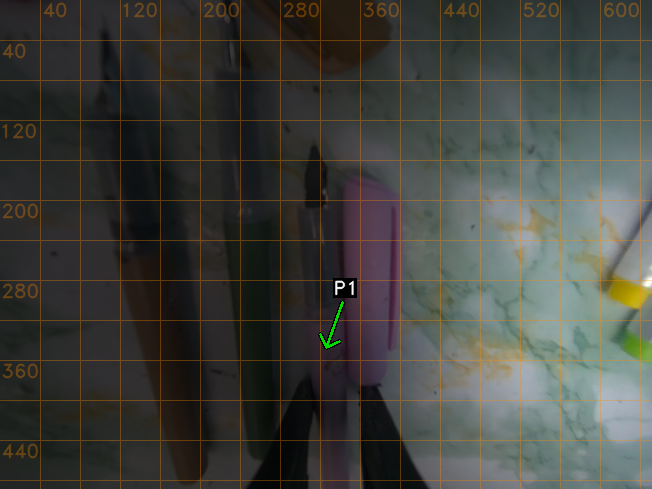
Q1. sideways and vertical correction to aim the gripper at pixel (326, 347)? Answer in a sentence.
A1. In the wrist camera view, aligning the jaws with pixel (326, 347) takes a move of 1 mm to the left and 25 mm up.

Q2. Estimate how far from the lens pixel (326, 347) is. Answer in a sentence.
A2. Pixel (326, 347) has a depth from the camera of 80 mm.

